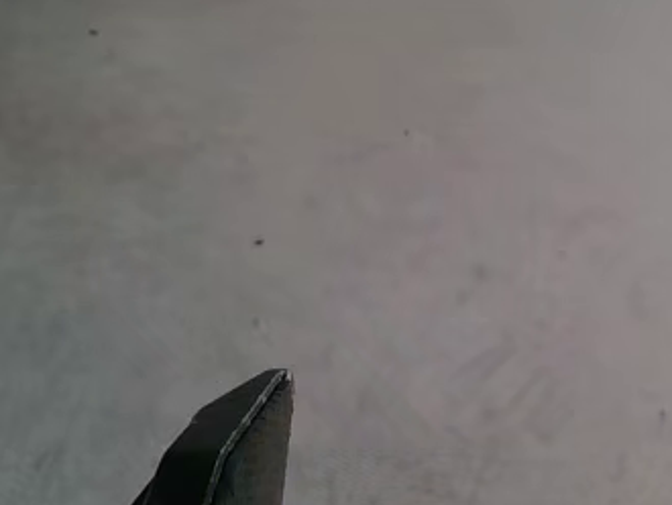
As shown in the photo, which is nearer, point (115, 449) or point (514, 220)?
point (115, 449)

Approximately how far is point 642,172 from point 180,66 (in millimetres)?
129

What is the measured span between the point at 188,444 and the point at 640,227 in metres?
0.15

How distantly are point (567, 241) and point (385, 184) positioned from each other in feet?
0.16

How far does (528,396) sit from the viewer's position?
0.17m

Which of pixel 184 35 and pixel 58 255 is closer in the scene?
pixel 58 255

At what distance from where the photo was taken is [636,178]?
21.3 centimetres

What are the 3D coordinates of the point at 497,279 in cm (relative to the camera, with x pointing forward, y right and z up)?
(18.8, 3.9, -0.7)

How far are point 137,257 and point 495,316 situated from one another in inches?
3.20

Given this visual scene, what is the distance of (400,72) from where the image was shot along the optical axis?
231 millimetres

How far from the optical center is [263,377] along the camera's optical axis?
0.10 meters

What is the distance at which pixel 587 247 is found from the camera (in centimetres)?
19.6

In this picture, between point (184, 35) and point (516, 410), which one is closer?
point (516, 410)

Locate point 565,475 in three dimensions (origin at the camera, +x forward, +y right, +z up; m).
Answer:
(0.158, 0.046, -0.045)

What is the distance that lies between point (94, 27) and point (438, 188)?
105 mm

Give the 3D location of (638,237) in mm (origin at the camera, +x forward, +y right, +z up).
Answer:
(200, 78, 4)

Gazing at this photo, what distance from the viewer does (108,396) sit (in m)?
0.16

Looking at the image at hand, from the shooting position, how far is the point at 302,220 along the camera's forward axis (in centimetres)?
19.4

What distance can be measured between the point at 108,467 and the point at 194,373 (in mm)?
24

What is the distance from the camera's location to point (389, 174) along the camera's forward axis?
0.21 metres

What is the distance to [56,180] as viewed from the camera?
0.20 m
